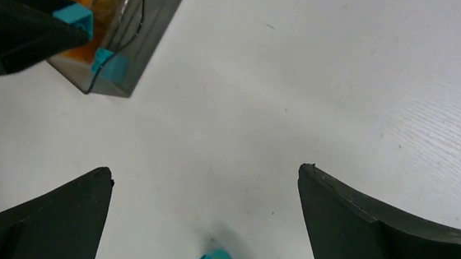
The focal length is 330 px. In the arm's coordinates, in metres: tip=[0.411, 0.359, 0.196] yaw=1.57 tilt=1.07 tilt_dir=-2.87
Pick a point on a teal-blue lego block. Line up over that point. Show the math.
Teal-blue lego block: at (76, 15)
Spot straight below the gripper: (289, 172)
Gap right in the picture ~ -0.170 m
Gap up in the picture ~ 0.148 m
Picture right, in the arm's axes = (cos(yaw), sin(yaw)) = (cos(1.57), sin(1.57)) = (0.001, 1.000)
Picture up, in the arm's axes = (-sin(yaw), cos(yaw)) = (-1.000, 0.001)
Move = gap right * picture right + gap up * picture up = -0.170 * (0.001, 1.000) + 0.148 * (-1.000, 0.001) = (-0.148, -0.170) m
Goal = tip + move = (0.411, 0.359) + (-0.148, -0.170) = (0.263, 0.189) m
Length of the move = sqrt((-0.148)**2 + (-0.170)**2) = 0.225 m
Lined up before moving (within 0.02 m)? 0.225 >= 0.02, so no
